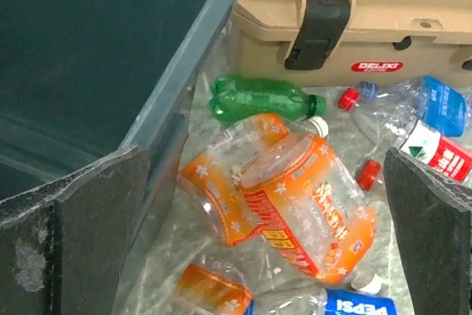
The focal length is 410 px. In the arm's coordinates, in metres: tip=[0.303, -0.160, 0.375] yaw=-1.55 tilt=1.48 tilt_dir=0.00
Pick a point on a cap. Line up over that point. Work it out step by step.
Cap: pixel (351, 95)
Going straight down, the gripper lands at: (195, 296)
Error right in the image ≈ 0.179 m
Error up in the image ≈ 0.261 m
Image right, in the arm's axes = (cos(yaw), sin(yaw)) = (cos(-1.55), sin(-1.55)) = (0.021, -1.000)
Image up, in the arm's axes = (-sin(yaw), cos(yaw)) = (1.000, 0.021)
Move = error right × image right + error up × image up = 0.179 × (0.021, -1.000) + 0.261 × (1.000, 0.021) = (0.265, -0.174) m
New position = tip + move = (0.303, -0.160) + (0.265, -0.174) = (0.568, -0.334) m
Distance to move = √(0.265² + (-0.174)²) = 0.317 m
Lined up to begin with (within 0.02 m)? 0.317 ≥ 0.02, so no
